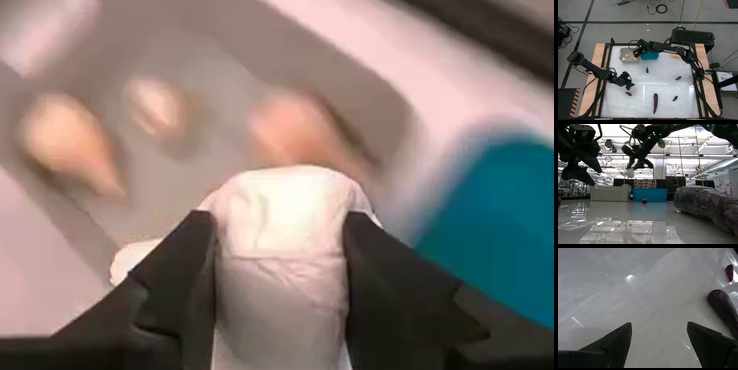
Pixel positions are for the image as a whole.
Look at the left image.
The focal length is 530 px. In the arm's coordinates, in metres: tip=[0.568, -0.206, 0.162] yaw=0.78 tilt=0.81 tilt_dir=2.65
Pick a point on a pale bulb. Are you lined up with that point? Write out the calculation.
Pale bulb: pixel (279, 250)
Spot straight below the gripper: (283, 231)
Gap right in the image ~ 0.002 m
Gap up in the image ~ -0.006 m
Image right, in the arm's axes = (cos(yaw), sin(yaw)) = (cos(0.78), sin(0.78)) = (0.711, 0.703)
Image up, in the arm's axes = (-sin(yaw), cos(yaw)) = (-0.703, 0.711)
Move = gap right * image right + gap up * image up = 0.002 * (0.711, 0.703) + (-0.006) * (-0.703, 0.711) = (0.006, -0.003) m
New position = tip + move = (0.568, -0.206) + (0.006, -0.003) = (0.574, -0.209) m
Length of the move = sqrt(0.006**2 + (-0.003)**2) = 0.007 m
Lined up (within 0.02 m)? 0.007 < 0.02, so yes
